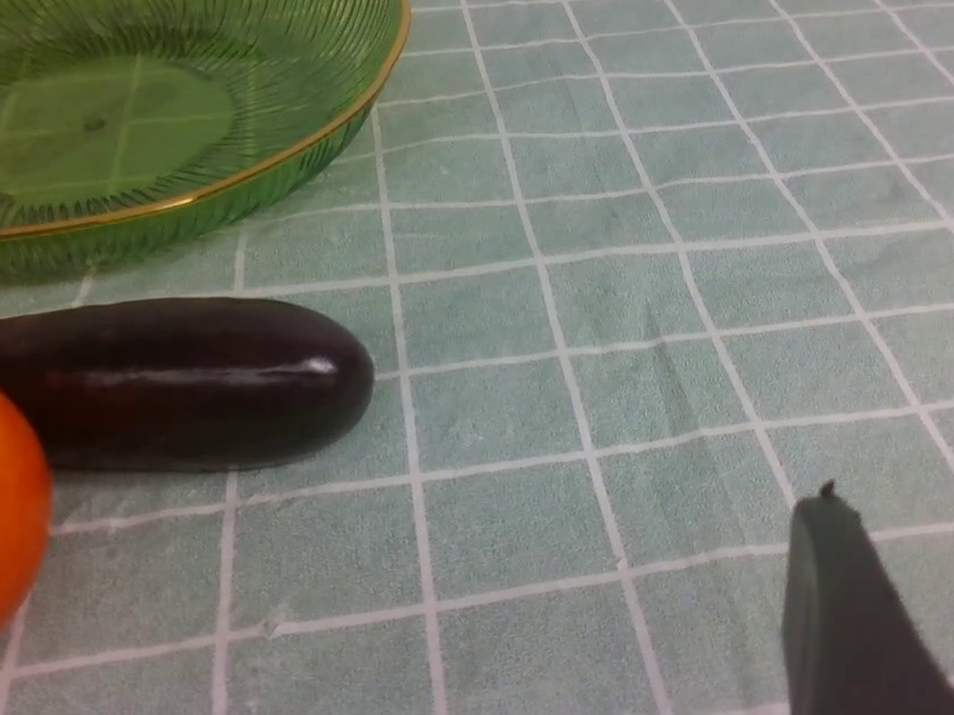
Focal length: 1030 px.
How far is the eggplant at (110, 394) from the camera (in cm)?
27.1
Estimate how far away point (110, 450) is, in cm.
26.3
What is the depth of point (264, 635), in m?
0.244
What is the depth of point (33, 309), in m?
0.324
